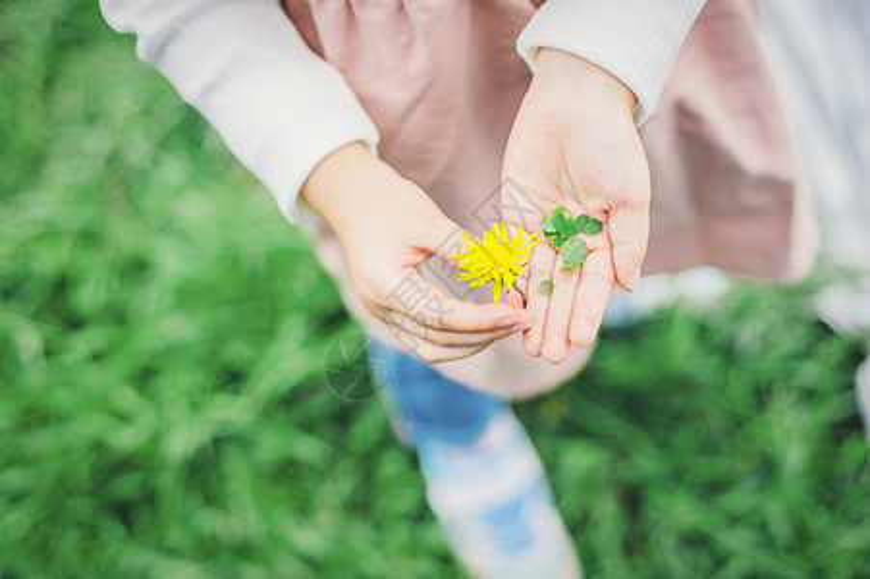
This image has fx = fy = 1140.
The distance between the lens and the small green plant sprig is 477 millimetres.
Measured in 3D, the distance from the small green plant sprig seen at (568, 240) to the spot at (326, 89) is 126 millimetres.
By my estimate, the spot at (558, 238) is 479 millimetres from the camera.
